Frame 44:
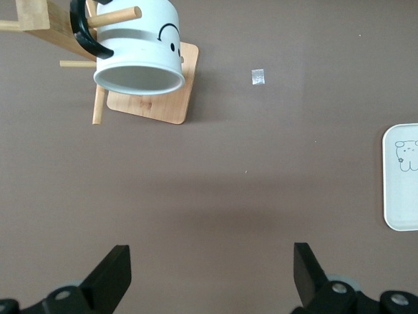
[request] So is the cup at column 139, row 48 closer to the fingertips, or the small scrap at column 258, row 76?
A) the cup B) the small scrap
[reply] A)
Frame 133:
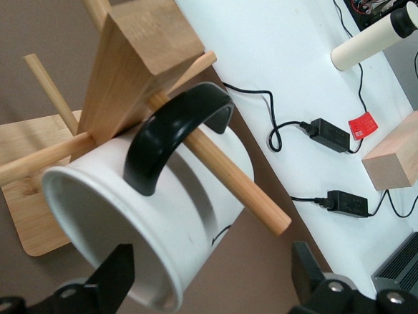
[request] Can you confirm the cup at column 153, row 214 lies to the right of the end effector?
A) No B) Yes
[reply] A)
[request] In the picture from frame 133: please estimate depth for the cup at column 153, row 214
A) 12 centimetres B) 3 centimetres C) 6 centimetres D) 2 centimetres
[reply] A)
